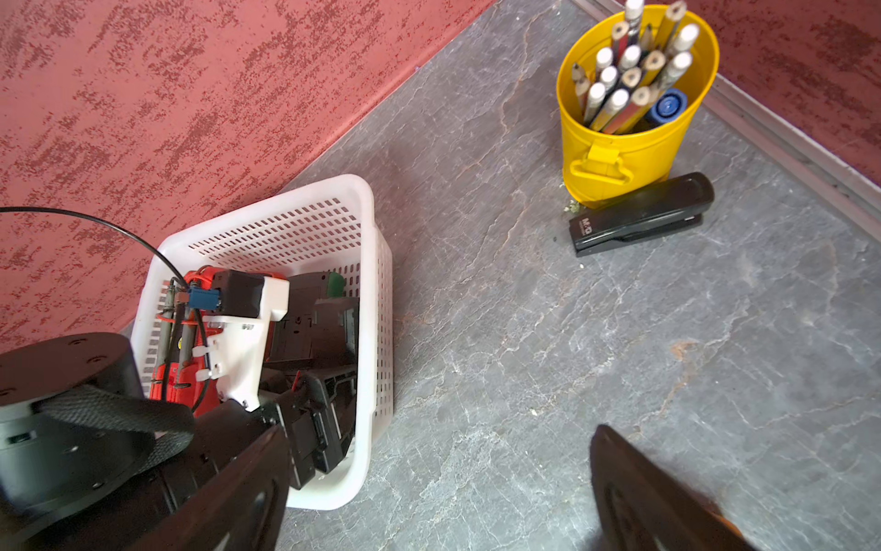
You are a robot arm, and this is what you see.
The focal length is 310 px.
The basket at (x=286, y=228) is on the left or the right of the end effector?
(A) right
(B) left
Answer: B
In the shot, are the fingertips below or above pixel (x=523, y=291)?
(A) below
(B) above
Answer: A
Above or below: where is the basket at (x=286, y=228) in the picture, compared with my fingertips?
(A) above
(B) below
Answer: A
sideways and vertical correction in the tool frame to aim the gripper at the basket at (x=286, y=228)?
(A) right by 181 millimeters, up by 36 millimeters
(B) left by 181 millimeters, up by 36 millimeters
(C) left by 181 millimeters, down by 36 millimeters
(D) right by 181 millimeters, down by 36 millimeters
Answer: C
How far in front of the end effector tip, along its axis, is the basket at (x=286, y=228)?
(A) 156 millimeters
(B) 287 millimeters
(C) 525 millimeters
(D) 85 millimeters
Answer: B
